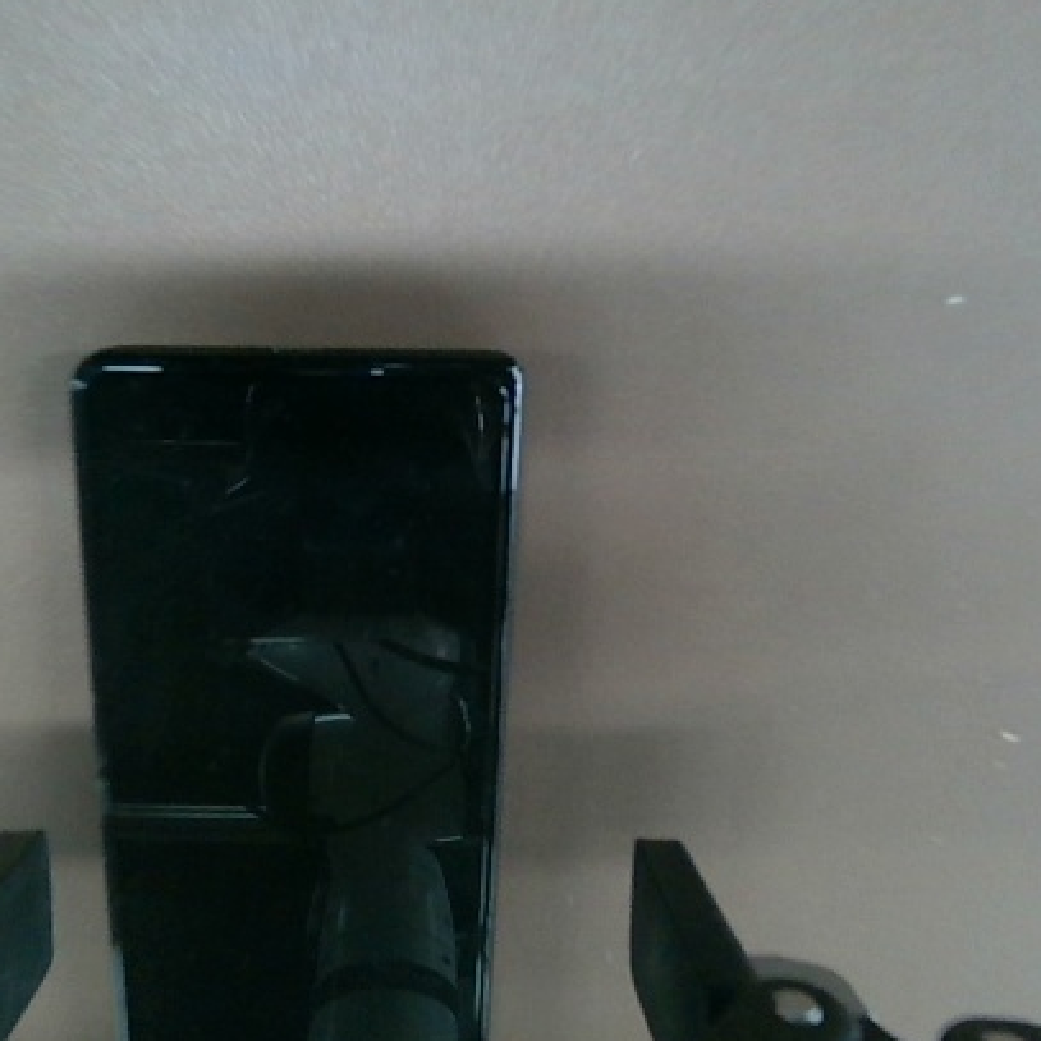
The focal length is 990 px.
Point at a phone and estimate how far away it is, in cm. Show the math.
Position in the image: (297, 510)
Edge pixels: (95, 730), (500, 730)
Size in the image = 500 - 95 = 405 px
True size ~ 6.2 cm
Depth = focal length * true size / size in the image = 990 * 6.2 / 405 = 15.2 cm
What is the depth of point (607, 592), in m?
0.177
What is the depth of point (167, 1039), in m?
0.167
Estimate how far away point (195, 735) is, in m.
0.150
